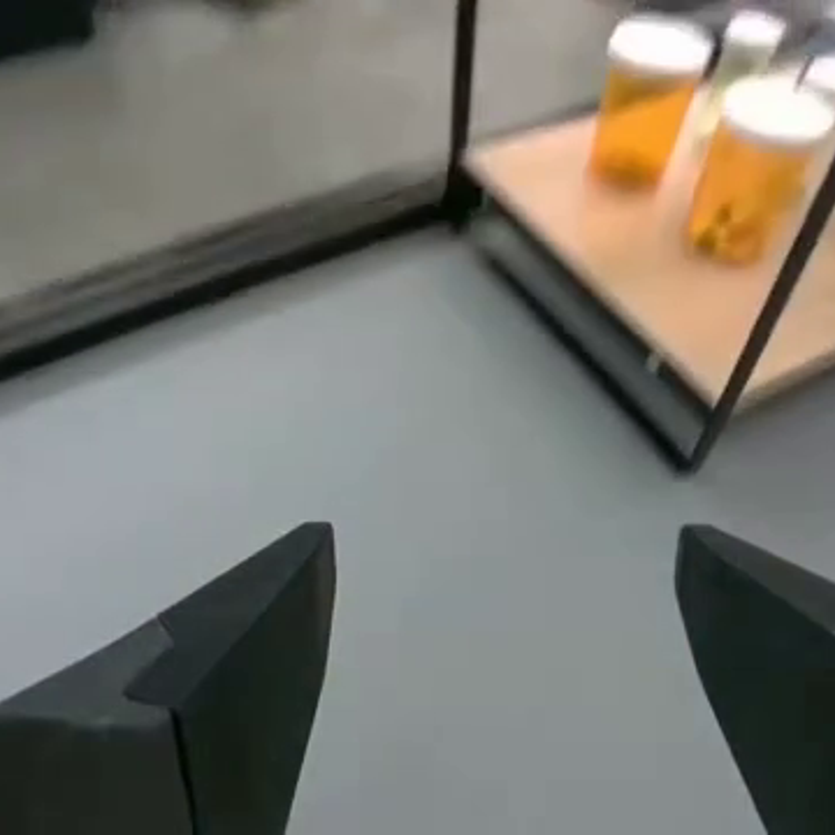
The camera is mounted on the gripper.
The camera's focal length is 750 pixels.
the wooden shelf board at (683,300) along-axis offset from the jaw tips (inches): 11.1
the white cap at (657,45) height off gripper centerline, wrist view (inches; count up as positive): +4.3
lateral correction for the wooden shelf board (inches; use signs: + is right): +4.4
jaw tips to the white cap at (657,45) forward along the tool axis (inches): 13.1
the white cap at (657,45) left-right relation to gripper: right
